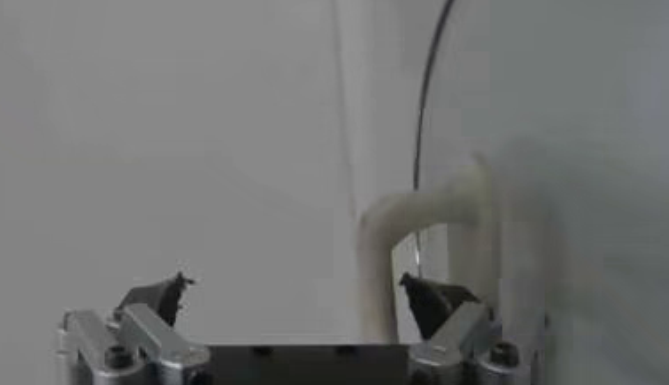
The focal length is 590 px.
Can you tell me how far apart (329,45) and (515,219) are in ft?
1.118

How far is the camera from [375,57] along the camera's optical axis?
1.387 feet

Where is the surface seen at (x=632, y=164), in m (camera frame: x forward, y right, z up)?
(0.184, 0.088, 0.009)

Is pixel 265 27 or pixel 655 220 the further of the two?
pixel 265 27

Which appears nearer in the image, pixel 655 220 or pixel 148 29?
pixel 655 220

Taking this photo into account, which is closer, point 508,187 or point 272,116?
point 508,187

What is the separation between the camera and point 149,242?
52.8 centimetres

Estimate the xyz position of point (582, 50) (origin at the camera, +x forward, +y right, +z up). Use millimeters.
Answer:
(199, 81, 47)

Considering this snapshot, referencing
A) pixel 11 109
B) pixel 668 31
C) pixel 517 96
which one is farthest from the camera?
pixel 11 109

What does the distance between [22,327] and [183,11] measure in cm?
32.3

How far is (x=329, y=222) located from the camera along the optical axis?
22.68 inches

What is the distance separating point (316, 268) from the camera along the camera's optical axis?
57.5 centimetres

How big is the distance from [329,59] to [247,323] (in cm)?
26.4

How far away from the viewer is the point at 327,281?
58.0 centimetres

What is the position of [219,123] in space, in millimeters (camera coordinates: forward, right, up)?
(538, -109, 65)

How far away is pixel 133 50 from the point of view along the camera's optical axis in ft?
1.680

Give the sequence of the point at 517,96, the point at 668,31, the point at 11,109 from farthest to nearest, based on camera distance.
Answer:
1. the point at 11,109
2. the point at 517,96
3. the point at 668,31

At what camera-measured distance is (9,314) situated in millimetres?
499

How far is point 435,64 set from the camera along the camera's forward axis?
320 millimetres

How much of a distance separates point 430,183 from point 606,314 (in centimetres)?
15.3

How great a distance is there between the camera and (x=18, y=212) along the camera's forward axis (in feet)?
1.626

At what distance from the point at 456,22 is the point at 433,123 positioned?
0.208 ft

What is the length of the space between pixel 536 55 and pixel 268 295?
0.393m
